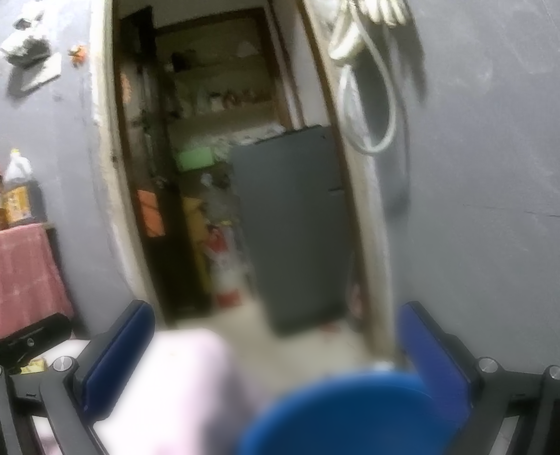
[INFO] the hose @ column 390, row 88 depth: 0.65m
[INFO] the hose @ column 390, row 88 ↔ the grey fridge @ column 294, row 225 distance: 0.67m
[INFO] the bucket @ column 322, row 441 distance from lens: 0.35m
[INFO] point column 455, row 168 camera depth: 0.56m
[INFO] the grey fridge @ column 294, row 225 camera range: 1.18m
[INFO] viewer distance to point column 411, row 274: 0.86m
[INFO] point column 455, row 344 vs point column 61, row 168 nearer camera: point column 455, row 344
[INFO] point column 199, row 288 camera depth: 1.62m
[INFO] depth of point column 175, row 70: 1.83m
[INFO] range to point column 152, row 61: 1.42m
